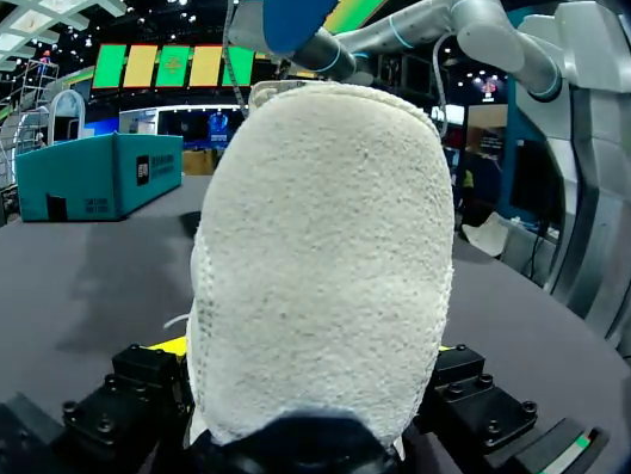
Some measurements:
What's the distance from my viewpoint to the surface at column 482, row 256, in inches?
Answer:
It's roughly 13.8 in from the lens.
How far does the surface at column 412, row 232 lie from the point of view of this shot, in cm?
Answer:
It's roughly 5.3 cm from the lens.
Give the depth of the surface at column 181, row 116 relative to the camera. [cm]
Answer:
The depth is 431.2 cm.
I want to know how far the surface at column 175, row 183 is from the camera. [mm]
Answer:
About 591 mm.
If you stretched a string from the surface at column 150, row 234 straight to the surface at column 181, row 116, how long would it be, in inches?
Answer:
About 212.6 in, straight-line.
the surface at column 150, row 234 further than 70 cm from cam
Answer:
No
